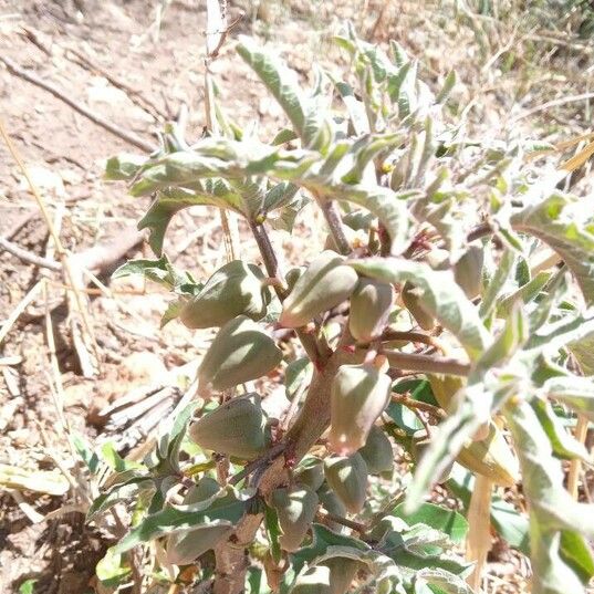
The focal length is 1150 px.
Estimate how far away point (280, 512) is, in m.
0.411
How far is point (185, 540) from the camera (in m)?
0.402
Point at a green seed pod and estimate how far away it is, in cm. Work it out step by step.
Location: (356, 405)
Edges: (340, 452), (370, 365)
Size in pixels = √((370 − 340)² + (452 − 365)²) = 92 px
True size ≈ 3.0 cm
Distance = focal length × true size / size in pixels = 1150 × 3.0 / 92 = 37.5 cm
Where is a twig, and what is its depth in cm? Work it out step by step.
Location: (427, 363)
Edges: (381, 353), (469, 370)
Size in pixels = √((469 − 381)² + (370 − 353)²) = 90 px
True size ≈ 3.0 cm
Distance = focal length × true size / size in pixels = 1150 × 3.0 / 90 = 38.3 cm
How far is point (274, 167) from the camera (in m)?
0.340
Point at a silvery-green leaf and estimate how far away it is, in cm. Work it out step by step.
Location: (433, 297)
Edges: (357, 259), (489, 337)
Size in pixels = √((489 − 357)² + (337 − 259)²) = 153 px
True size ≈ 4.4 cm
Distance = focal length × true size / size in pixels = 1150 × 4.4 / 153 = 33.1 cm
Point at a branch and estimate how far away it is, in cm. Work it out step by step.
Location: (280, 290)
Edges: (248, 217), (319, 366)
Size in pixels = √((319 − 248)² + (366 − 217)²) = 165 px
True size ≈ 5.9 cm
Distance = focal length × true size / size in pixels = 1150 × 5.9 / 165 = 41.1 cm
